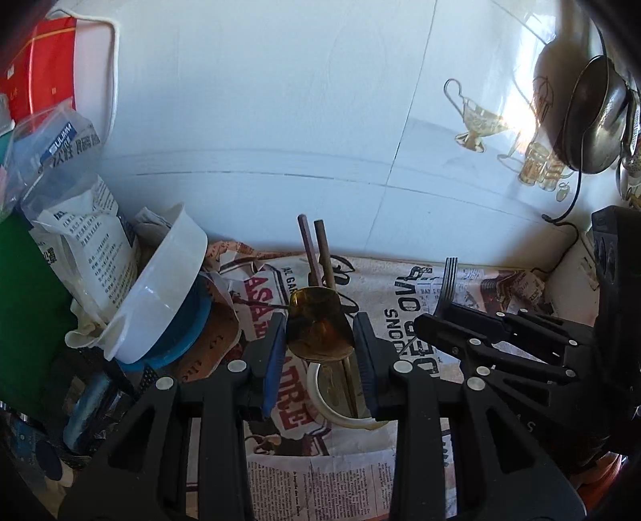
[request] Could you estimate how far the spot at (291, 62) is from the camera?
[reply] I'd estimate 18.2 cm.
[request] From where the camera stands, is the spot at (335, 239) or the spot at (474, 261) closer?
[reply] It's the spot at (335, 239).
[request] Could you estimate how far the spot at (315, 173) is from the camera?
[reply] Estimated at 27.7 cm.
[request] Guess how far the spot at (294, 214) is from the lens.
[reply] Close to 31.7 cm.
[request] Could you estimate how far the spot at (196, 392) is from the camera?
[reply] Approximately 6.6 cm.
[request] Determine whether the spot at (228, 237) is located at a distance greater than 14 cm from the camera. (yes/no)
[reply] yes
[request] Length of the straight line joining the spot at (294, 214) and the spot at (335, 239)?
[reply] Estimated: 7.1 cm.
